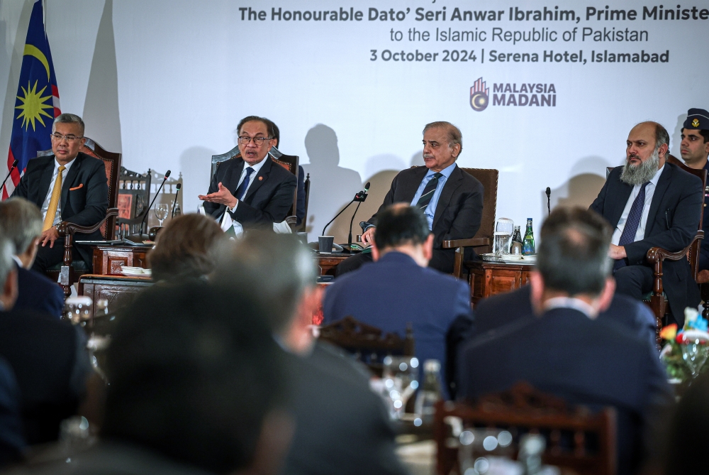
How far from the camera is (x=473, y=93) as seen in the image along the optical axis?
12.5 m

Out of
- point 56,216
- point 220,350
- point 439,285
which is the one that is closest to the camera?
point 220,350

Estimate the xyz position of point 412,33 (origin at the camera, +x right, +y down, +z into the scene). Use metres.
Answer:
(0.47, -1.64, 12.59)

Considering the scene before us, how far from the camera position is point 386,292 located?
4797 millimetres

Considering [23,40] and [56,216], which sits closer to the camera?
[56,216]

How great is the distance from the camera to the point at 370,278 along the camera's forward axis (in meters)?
4.93

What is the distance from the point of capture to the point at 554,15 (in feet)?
40.1

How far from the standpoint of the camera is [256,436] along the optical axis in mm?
1490

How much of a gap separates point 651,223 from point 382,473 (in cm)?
695

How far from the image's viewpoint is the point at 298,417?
267cm

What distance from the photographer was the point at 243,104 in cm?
1327

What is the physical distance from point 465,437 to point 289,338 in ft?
1.25

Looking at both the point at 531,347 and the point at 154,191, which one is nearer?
the point at 531,347

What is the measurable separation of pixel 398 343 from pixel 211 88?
9527mm

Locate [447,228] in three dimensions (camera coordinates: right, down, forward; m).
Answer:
(0.61, -0.06, 10.34)

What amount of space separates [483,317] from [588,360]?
60.8 inches

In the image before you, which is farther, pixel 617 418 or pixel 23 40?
pixel 23 40

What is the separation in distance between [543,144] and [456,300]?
776 centimetres

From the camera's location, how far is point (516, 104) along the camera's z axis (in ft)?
40.9

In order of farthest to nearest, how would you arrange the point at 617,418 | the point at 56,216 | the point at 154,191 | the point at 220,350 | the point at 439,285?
the point at 154,191
the point at 56,216
the point at 439,285
the point at 617,418
the point at 220,350

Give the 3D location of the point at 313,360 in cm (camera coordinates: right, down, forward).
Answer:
(-7, 22, 284)

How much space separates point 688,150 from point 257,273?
28.9 ft

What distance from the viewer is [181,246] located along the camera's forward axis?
4645 millimetres
